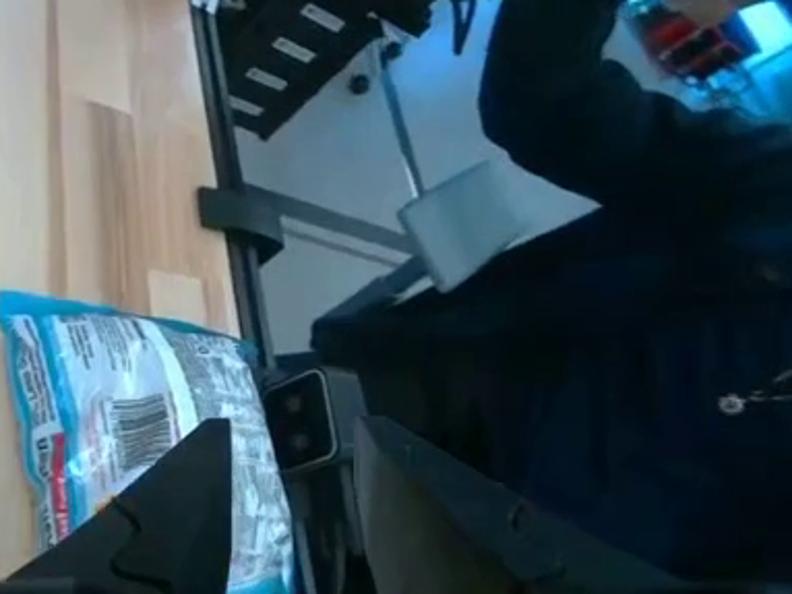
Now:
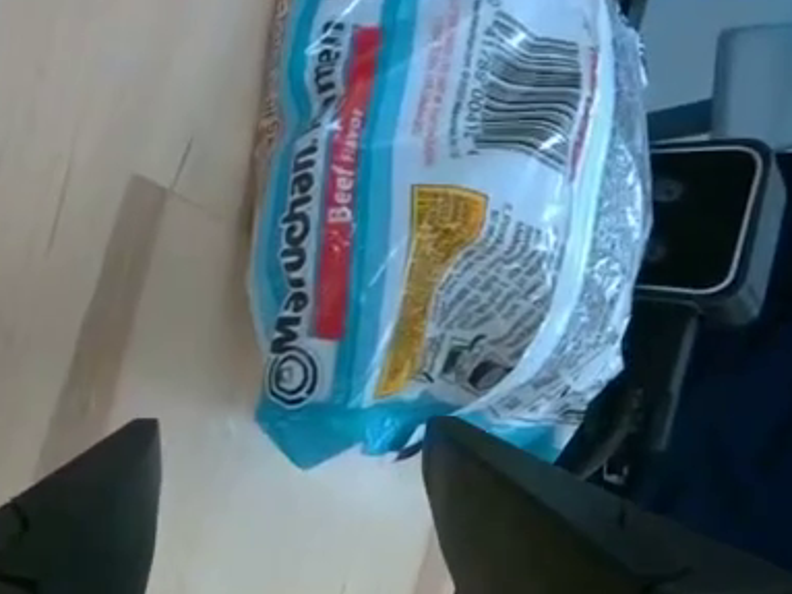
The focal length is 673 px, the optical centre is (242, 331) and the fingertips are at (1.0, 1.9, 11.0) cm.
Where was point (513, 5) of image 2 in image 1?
[121, 392]
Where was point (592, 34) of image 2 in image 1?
[167, 384]
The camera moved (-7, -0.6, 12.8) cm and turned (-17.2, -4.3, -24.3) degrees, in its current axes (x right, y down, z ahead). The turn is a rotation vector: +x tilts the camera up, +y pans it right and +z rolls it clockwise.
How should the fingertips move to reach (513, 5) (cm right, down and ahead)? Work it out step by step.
Match in image 1: (121, 392)
Lens distortion: small
Without the rotation = (121, 392) rotated by (17.2, 4.3, 24.3) degrees = (197, 148)
Shift in x = 197 − 513 = -316 px
Pixels from centre = 197 − 242 = -45 px
Depth = (focal length × move right − pixels from centre × move ahead) ÷ shift = (673 × (-7) − (-45) × 12.8) ÷ (-316) = (-4711 − (-576)) ÷ (-316) = -4135 ÷ (-316) = 13.1 cm
Right of the camera = (x − centre x) × depth ÷ focal length = (513 − 242) × 13.1 ÷ 673 = 5.3 cm
Down from the camera = (y − centre y) × depth ÷ focal length = (5 − 331) × 13.1 ÷ 673 = -6.3 cm
Offset = (right, down, depth) − fingertips = (5.3, -6.3, 13.1) − (1.0, 1.9, 11.0) = (4.3, -8.2, 2.1) cm
Would closing now pinch that exact spot? no
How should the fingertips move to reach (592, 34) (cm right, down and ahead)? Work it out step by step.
Match in image 1: (167, 384)
Lens distortion: small
Without the rotation = (167, 384) rotated by (17.2, 4.3, 24.3) degrees = (243, 160)
Shift in x = 243 − 592 = -349 px
Pixels from centre = 243 − 242 = 1 px
Depth = (focal length × move right − pixels from centre × move ahead) ÷ shift = (673 × (-7) − 1 × 12.8) ÷ (-349) = (-4711 − 12.8) ÷ (-349) = -4723.8 ÷ (-349) = 13.5 cm
Right of the camera = (x − centre x) × depth ÷ focal length = (592 − 242) × 13.5 ÷ 673 = 7.0 cm
Down from the camera = (y − centre y) × depth ÷ focal length = (34 − 331) × 13.5 ÷ 673 = -6.0 cm
Offset = (right, down, depth) − fingertips = (7.0, -6.0, 13.5) − (1.0, 1.9, 11.0) = (6.0, -7.9, 2.5) cm
Would closing now pinch that exact spot? no
